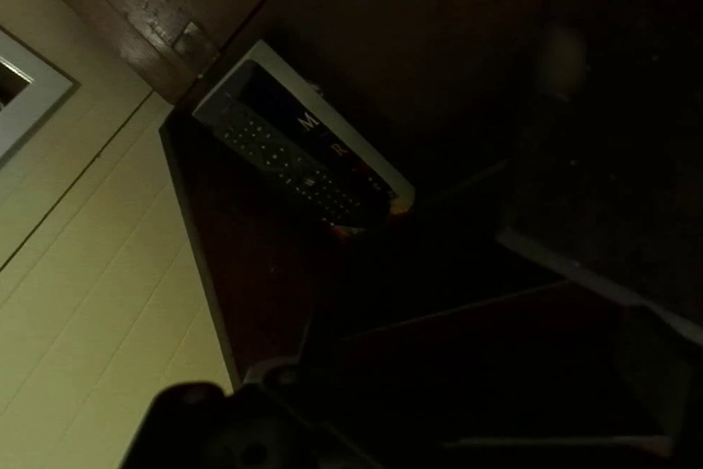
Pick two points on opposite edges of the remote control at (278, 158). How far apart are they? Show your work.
Actual span ≈ 16.4 cm
Opposite edges: (217, 115), (370, 224)
Span in the image = sqrt((370 - 217)^2 + (224 - 115)^2) = 188 px
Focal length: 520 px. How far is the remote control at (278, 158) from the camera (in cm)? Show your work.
Distance from the camera = focal length * actual span / span in the image = 520 * 16.4 / 188 = 45.4 cm
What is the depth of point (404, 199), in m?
0.492
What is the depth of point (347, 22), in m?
0.392
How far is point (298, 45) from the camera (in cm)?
42.1
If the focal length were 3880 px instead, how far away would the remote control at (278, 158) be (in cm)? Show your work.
Distance from the camera = focal length * actual span / span in the image = 3880 * 16.4 / 188 = 338.5 cm
